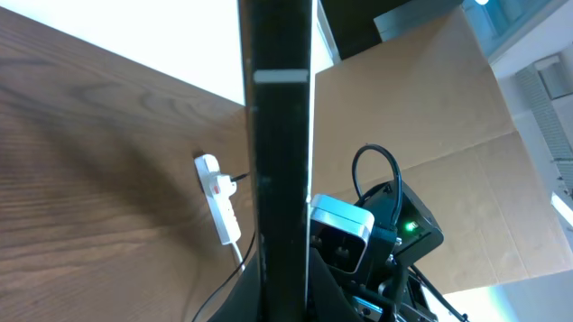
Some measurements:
The surface at (74, 123) appears at a camera distance of 42 centimetres.
The surface at (283, 271) and the surface at (391, 141) sit about 93 centimetres from each other.
Measured from the camera, the surface at (151, 73) is 63 centimetres away.
Measured point to point, the surface at (213, 182) and the surface at (151, 73) are 27 centimetres apart.
The surface at (283, 271) appears at a camera distance of 7 centimetres.
Of the pair the surface at (323, 289) and the surface at (391, 141), the one farther out is the surface at (391, 141).
